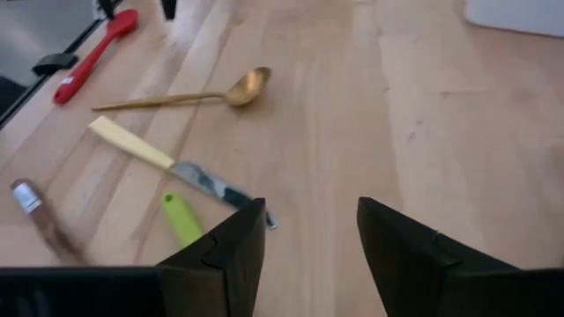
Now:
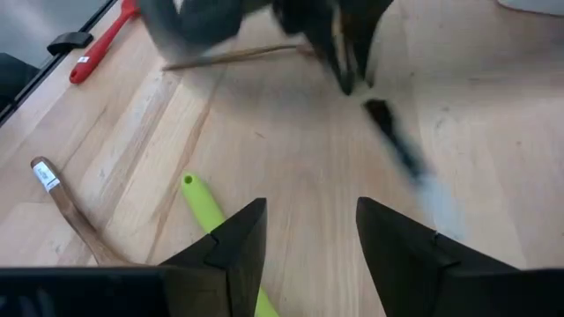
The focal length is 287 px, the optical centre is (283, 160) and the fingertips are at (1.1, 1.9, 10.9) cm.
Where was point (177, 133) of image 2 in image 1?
[159, 152]
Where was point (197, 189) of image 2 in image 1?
[178, 207]
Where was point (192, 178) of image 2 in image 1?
[172, 196]
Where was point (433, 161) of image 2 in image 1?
[405, 173]
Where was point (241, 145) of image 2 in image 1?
[220, 162]
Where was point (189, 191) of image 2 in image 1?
[170, 209]
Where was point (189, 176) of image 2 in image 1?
[170, 195]
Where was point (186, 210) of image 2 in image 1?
[167, 227]
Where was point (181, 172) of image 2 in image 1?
[161, 191]
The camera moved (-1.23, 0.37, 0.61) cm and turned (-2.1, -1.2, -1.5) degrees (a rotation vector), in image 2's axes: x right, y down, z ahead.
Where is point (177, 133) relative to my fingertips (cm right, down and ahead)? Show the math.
Same point in image 1: (159, 152)
Lens distortion: small
Corrected for the turn = (159, 152) rotated by (2.1, 1.2, 1.5) degrees = (166, 138)
Parallax in x = 166 - 177 = -11 px
Pixels from centre = 166 - 283 = -117 px
Depth = (focal length × move right - pixels from centre × move ahead) / parallax = (287 × (-1.23) - (-117) × 0.61) / (-11) = (-353.01 - (-71.37)) / (-11) = -281.64 / (-11) = 25.6 cm
Right of the camera = (x - centre x) × depth / focal length = (177 - 283) × 25.6 / 287 = -9.5 cm
Down from the camera = (y - centre y) × depth / focal length = (133 - 160) × 25.6 / 287 = -2.4 cm
From the fingertips = (right, down, depth) - fingertips = (-9.5, -2.4, 25.6) - (1.1, 1.9, 10.9) = (-10.6, -4.3, 14.7) cm
If I closed now, would that point be between the fingertips? no
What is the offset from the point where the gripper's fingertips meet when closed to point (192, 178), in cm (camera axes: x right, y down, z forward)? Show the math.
Same point in image 1: (172, 196)
Lens distortion: small
Corrected for the turn = (172, 196) rotated by (2.1, 1.2, 1.5) degrees = (178, 182)
Parallax in x = 178 - 192 = -14 px
Pixels from centre = 178 - 283 = -105 px
Depth = (focal length × move right - pixels from centre × move ahead) / parallax = (287 × (-1.23) - (-105) × 0.61) / (-14) = (-353.01 - (-64.05)) / (-14) = -288.96 / (-14) = 20.6 cm
Right of the camera = (x - centre x) × depth / focal length = (192 - 283) × 20.6 / 287 = -6.5 cm
Down from the camera = (y - centre y) × depth / focal length = (178 - 160) × 20.6 / 287 = 1.3 cm
From the fingertips = (right, down, depth) - fingertips = (-6.5, 1.3, 20.6) - (1.1, 1.9, 10.9) = (-7.6, -0.6, 9.7) cm
If I closed now, would that point be between the fingertips? no
